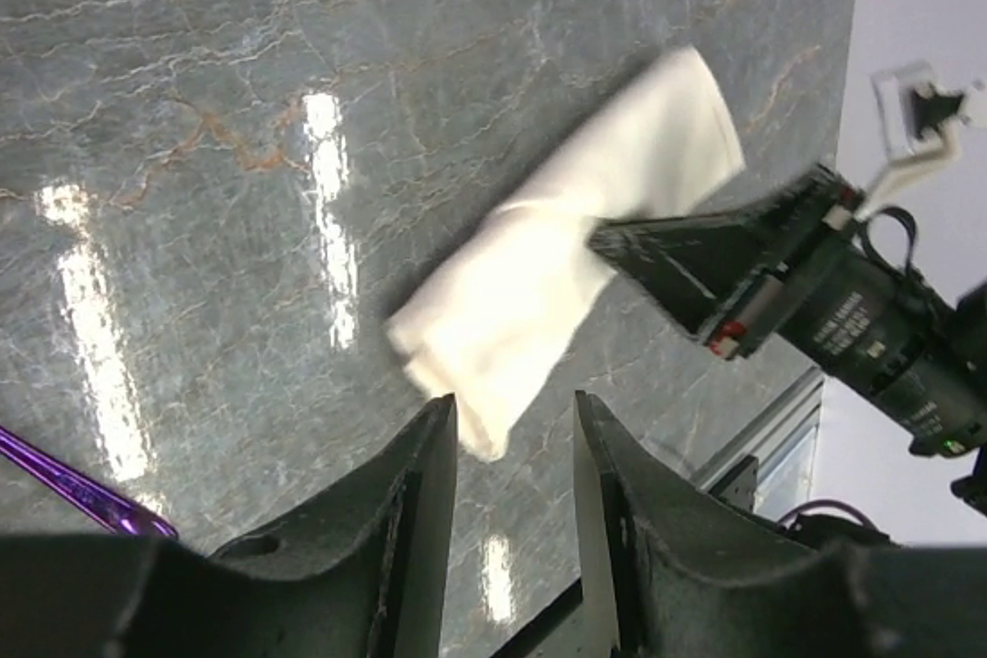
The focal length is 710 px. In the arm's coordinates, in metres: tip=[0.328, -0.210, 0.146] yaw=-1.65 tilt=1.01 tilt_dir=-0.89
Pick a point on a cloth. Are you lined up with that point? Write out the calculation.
Cloth: pixel (488, 326)
Going straight down, the gripper lands at: (207, 310)
Gap right in the picture: about 0.123 m
Gap up in the picture: about -0.029 m
Picture right, in the arm's axes = (cos(yaw), sin(yaw)) = (cos(-1.65), sin(-1.65)) = (-0.079, -0.997)
Picture up, in the arm's axes = (-sin(yaw), cos(yaw)) = (0.997, -0.079)
Move = gap right * picture right + gap up * picture up = 0.123 * (-0.079, -0.997) + (-0.029) * (0.997, -0.079) = (-0.039, -0.120) m
Goal = tip + move = (0.328, -0.210) + (-0.039, -0.120) = (0.289, -0.330) m
Distance to move = sqrt((-0.039)^2 + (-0.120)^2) = 0.126 m
Lined up (within 0.02 m)? 0.126 >= 0.02, so no
